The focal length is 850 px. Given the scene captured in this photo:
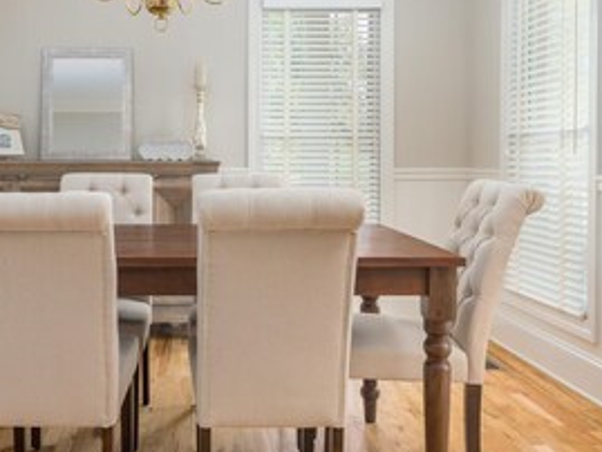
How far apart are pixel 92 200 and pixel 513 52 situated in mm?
3336

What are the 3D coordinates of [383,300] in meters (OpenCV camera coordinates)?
(0.52, 0.49, 5.62)

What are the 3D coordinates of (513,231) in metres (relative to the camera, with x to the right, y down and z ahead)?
(0.61, 0.02, 2.59)

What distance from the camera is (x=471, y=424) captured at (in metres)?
2.64

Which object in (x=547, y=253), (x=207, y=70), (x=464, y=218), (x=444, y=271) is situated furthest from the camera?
(x=207, y=70)

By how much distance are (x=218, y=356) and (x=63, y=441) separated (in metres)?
1.20

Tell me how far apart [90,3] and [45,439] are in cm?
297

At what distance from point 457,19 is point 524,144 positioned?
118 centimetres

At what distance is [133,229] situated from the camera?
318 centimetres

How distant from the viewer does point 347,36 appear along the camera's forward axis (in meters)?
5.31

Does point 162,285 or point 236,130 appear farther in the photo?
point 236,130

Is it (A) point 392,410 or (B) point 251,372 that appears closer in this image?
(B) point 251,372

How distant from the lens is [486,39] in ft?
16.8

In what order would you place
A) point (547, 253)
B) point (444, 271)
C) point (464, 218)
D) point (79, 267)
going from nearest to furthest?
point (79, 267), point (444, 271), point (464, 218), point (547, 253)

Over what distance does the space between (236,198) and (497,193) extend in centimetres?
108

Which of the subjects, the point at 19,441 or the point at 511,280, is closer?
the point at 19,441

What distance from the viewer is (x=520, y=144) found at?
4.64m

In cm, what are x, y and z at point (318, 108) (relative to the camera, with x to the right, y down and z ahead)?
(10, -72, 532)

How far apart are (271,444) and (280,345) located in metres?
1.06

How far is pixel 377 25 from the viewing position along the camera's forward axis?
210 inches

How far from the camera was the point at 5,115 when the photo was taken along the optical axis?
4.93 m

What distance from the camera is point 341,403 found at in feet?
7.17

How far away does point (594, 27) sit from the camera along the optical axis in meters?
3.81
